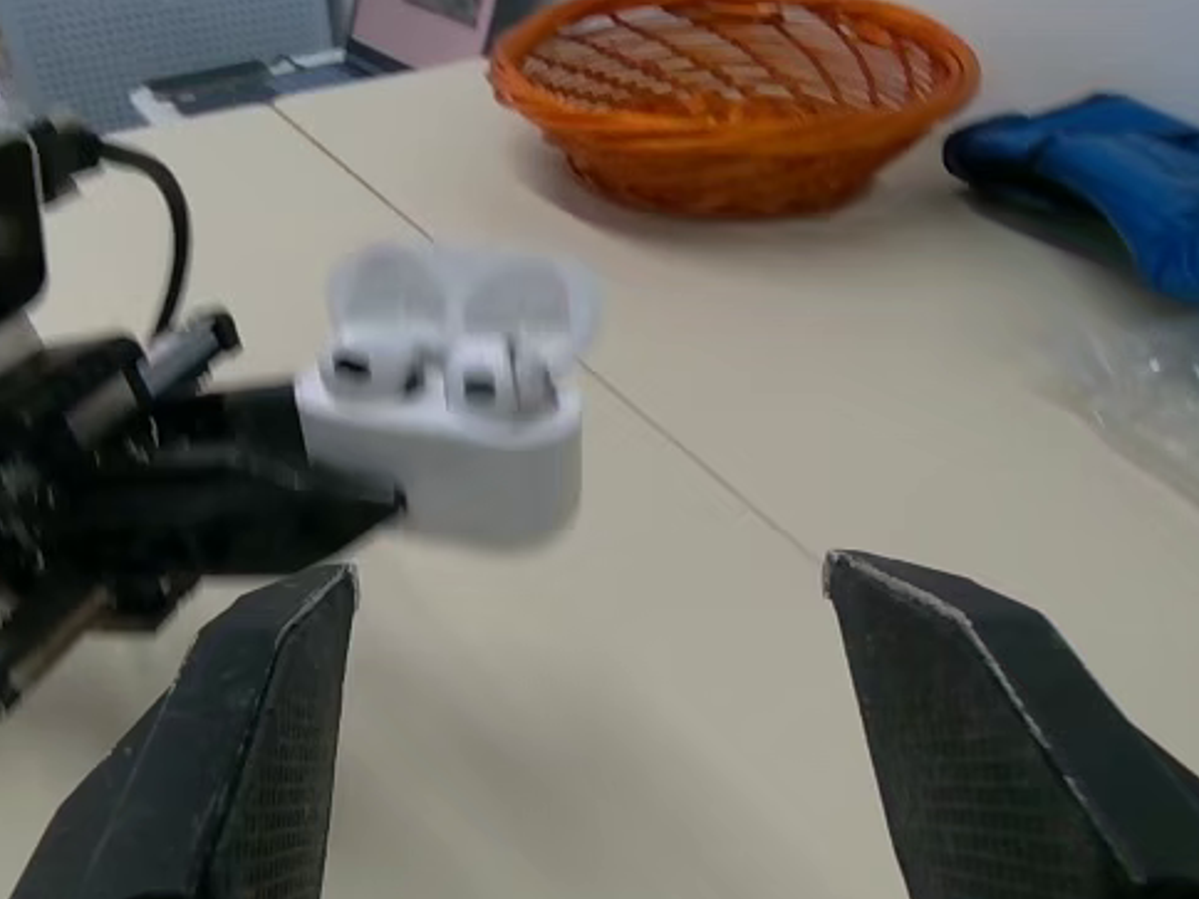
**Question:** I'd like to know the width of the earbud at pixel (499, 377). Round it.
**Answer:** 2 centimetres

